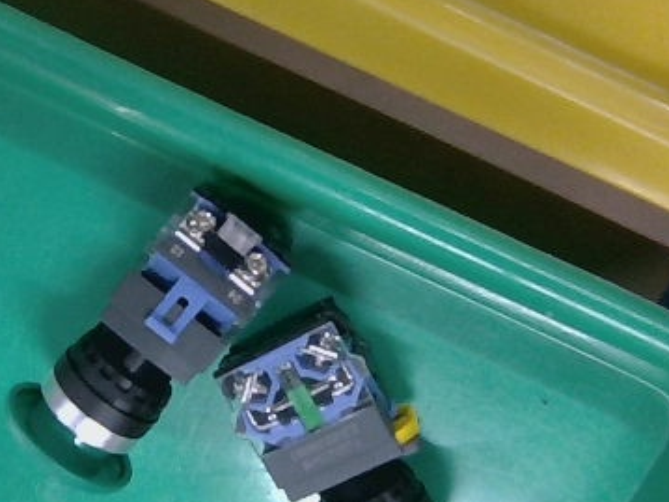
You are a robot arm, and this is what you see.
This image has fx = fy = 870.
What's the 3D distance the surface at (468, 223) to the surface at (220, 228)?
0.058 meters.

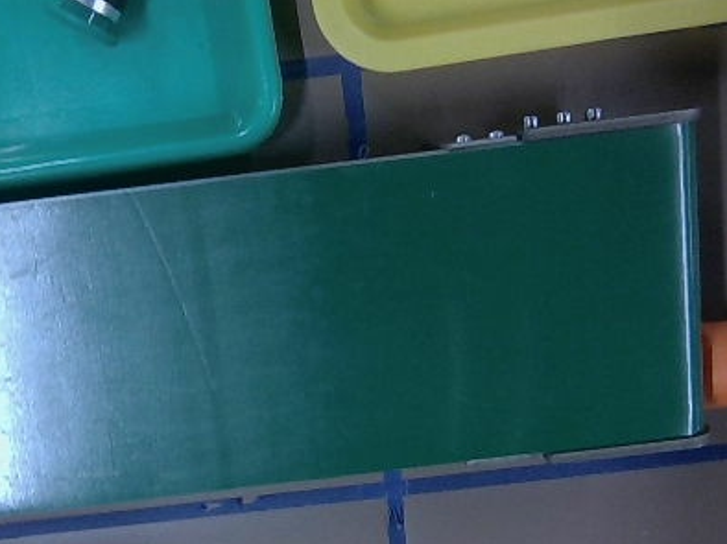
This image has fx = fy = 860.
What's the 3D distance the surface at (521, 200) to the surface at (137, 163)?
0.186 meters.

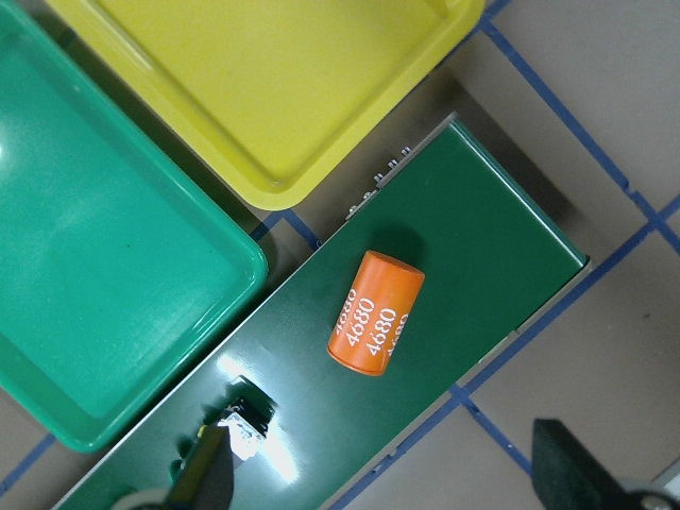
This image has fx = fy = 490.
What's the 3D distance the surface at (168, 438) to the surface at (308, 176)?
0.238 meters.

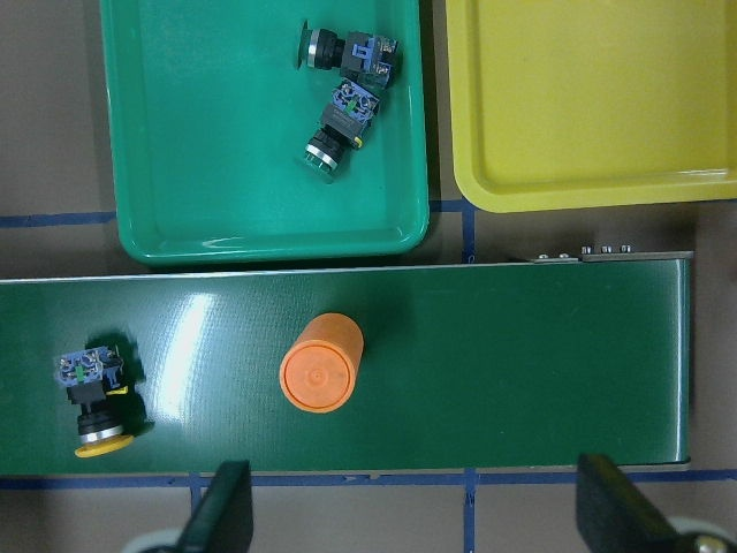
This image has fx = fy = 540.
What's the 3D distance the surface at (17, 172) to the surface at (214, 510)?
0.458 meters.

